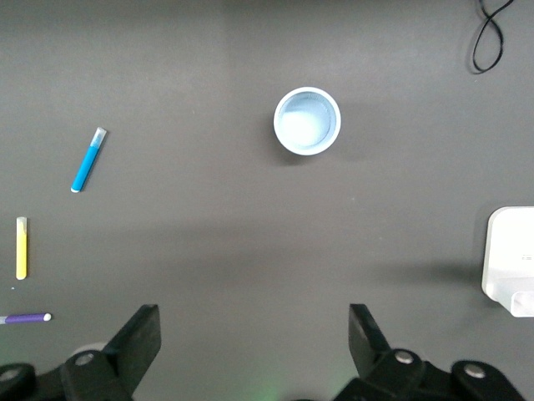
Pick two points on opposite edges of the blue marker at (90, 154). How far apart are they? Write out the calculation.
True size ≈ 13.4 cm
Edges: (74, 192), (103, 128)
Size in pixels = sqrt((103 - 74)^2 + (192 - 128)^2) = 70 px
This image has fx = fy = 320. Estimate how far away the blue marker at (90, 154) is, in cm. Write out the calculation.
Depth = focal length * true size / size in pixels = 320 * 13.4 / 70 = 61.3 cm
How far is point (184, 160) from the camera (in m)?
0.57
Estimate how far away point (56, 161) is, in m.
0.60
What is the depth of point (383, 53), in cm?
50.0
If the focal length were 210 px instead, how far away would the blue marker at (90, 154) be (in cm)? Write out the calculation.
Depth = focal length * true size / size in pixels = 210 * 13.4 / 70 = 40.2 cm
